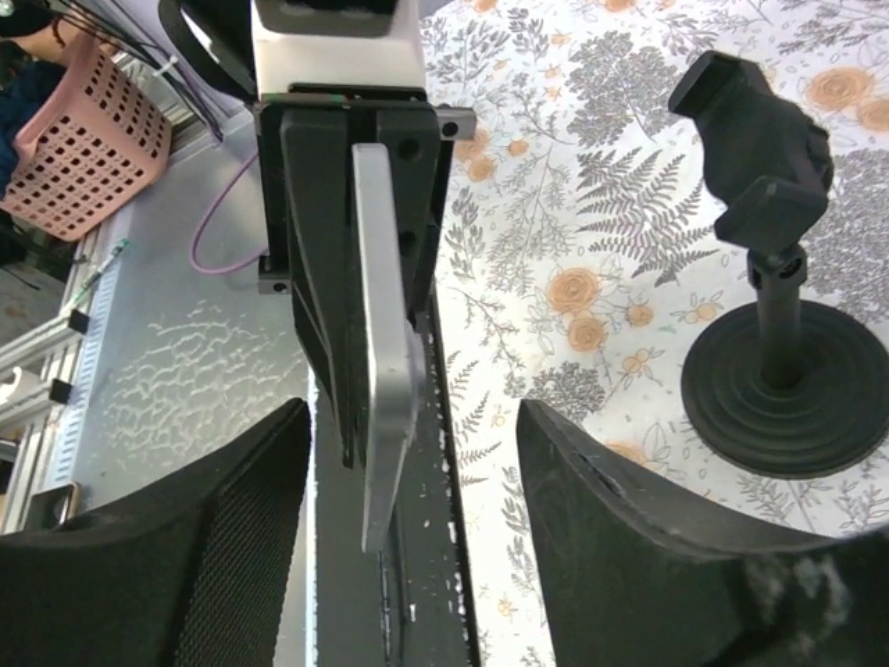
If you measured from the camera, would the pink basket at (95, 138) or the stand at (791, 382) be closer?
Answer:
the stand
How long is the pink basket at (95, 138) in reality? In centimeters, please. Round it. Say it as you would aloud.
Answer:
twenty-six centimetres
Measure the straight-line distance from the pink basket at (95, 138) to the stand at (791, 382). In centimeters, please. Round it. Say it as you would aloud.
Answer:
eighty-six centimetres
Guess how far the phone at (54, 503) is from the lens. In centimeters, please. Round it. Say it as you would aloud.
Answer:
sixty-five centimetres
